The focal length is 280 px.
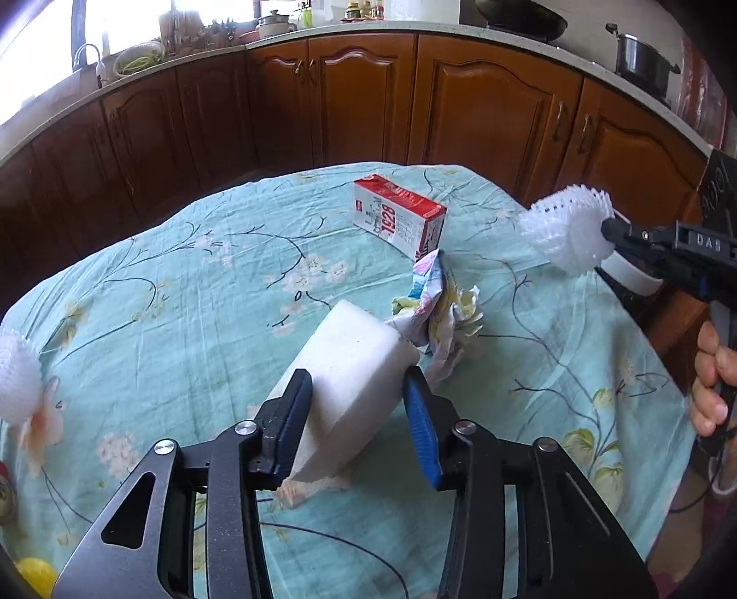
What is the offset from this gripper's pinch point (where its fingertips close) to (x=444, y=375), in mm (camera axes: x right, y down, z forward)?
(54, 9, 30)

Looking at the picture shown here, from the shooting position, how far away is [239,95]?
102.4 cm

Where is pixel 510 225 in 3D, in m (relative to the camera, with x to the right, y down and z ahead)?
(0.181, -0.089, 0.285)

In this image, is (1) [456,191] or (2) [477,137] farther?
(2) [477,137]

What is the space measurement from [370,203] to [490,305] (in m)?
0.136

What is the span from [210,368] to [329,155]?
1.070 meters

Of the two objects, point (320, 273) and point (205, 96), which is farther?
point (205, 96)

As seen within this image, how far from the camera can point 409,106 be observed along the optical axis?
2.264 ft

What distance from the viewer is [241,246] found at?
251 mm

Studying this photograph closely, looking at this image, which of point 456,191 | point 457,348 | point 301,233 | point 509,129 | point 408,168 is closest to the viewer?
point 457,348

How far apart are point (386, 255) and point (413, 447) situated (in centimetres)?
15.9

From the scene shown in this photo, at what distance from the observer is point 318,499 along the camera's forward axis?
120 millimetres

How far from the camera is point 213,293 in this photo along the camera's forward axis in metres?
0.211

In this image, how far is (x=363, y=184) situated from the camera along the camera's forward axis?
0.787 feet

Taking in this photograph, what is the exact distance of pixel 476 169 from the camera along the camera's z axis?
69.2 centimetres

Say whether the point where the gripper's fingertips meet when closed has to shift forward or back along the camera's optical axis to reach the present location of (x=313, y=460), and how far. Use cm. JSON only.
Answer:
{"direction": "back", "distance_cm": 2.4}

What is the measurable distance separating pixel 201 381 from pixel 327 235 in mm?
169

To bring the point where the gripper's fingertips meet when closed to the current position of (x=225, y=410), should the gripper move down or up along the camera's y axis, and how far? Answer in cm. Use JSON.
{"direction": "down", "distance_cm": 3.0}

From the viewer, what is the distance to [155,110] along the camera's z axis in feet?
2.522

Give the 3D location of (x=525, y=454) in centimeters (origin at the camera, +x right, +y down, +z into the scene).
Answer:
(5.1, 4.5, 6.5)

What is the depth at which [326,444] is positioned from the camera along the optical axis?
0.348 feet

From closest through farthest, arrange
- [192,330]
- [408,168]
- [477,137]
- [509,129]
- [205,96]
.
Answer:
[192,330] < [408,168] < [509,129] < [477,137] < [205,96]

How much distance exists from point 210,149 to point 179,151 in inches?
6.58

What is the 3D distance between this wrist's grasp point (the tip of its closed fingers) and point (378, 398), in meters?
0.021

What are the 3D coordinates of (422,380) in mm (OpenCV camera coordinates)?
(27, 31, 107)

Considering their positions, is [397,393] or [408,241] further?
[408,241]

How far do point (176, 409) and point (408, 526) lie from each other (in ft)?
0.497
